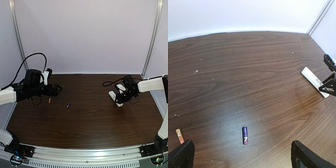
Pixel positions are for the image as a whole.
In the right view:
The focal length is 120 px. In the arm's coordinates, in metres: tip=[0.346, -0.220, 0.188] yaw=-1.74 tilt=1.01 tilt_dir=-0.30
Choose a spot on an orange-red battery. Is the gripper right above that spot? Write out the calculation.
Orange-red battery: at (180, 136)
Going straight down, the gripper lands at: (225, 152)
Error right in the image ≈ -0.108 m
Error up in the image ≈ 0.022 m
Image right, in the arm's axes = (cos(yaw), sin(yaw)) = (cos(-1.74), sin(-1.74)) = (-0.168, -0.986)
Image up, in the arm's axes = (-sin(yaw), cos(yaw)) = (0.986, -0.168)
Move = error right · image right + error up · image up = -0.108 · (-0.168, -0.986) + 0.022 · (0.986, -0.168) = (0.040, 0.103) m
New position = tip + move = (0.346, -0.220) + (0.040, 0.103) = (0.386, -0.117) m
Distance to move = √(0.040² + 0.103²) = 0.110 m
Lined up (within 0.02 m)? 0.110 ≥ 0.02, so no
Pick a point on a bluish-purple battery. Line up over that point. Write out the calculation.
Bluish-purple battery: at (244, 135)
Going straight down, the gripper lands at: (225, 152)
Error right in the image ≈ 0.042 m
Error up in the image ≈ 0.041 m
Image right, in the arm's axes = (cos(yaw), sin(yaw)) = (cos(-1.74), sin(-1.74)) = (-0.168, -0.986)
Image up, in the arm's axes = (-sin(yaw), cos(yaw)) = (0.986, -0.168)
Move = error right · image right + error up · image up = 0.042 · (-0.168, -0.986) + 0.041 · (0.986, -0.168) = (0.033, -0.048) m
New position = tip + move = (0.346, -0.220) + (0.033, -0.048) = (0.379, -0.268) m
Distance to move = √(0.033² + (-0.048)²) = 0.058 m
Lined up before moving (within 0.02 m)? 0.058 ≥ 0.02, so no
